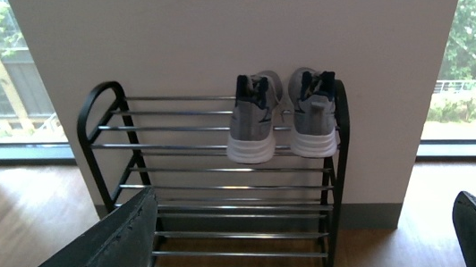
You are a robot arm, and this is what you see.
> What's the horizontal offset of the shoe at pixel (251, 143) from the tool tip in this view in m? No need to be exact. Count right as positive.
-0.05
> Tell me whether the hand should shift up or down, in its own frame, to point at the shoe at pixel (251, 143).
down
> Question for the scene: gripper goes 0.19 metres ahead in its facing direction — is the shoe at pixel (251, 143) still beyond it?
Yes.
